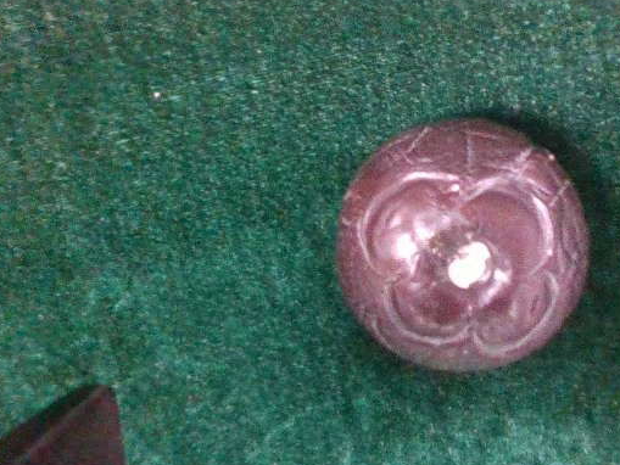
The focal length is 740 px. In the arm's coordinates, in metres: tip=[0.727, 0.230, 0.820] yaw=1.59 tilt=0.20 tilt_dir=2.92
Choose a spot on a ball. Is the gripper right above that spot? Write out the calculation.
Ball: pixel (463, 247)
Going straight down, the gripper lands at: (393, 348)
Offset right in the image ≈ 0.014 m
Offset up in the image ≈ 0.025 m
Image right, in the arm's axes = (cos(yaw), sin(yaw)) = (cos(1.59), sin(1.59)) = (-0.019, 1.000)
Image up, in the arm's axes = (-sin(yaw), cos(yaw)) = (-1.000, -0.019)
Move = offset right × image right + offset up × image up = 0.014 × (-0.019, 1.000) + 0.025 × (-1.000, -0.019) = (-0.025, 0.014) m
Goal = tip + move = (0.727, 0.230) + (-0.025, 0.014) = (0.702, 0.244) m
Distance to move = √((-0.025)² + 0.014²) = 0.029 m
Lined up (within 0.02 m)? 0.029 ≥ 0.02, so no
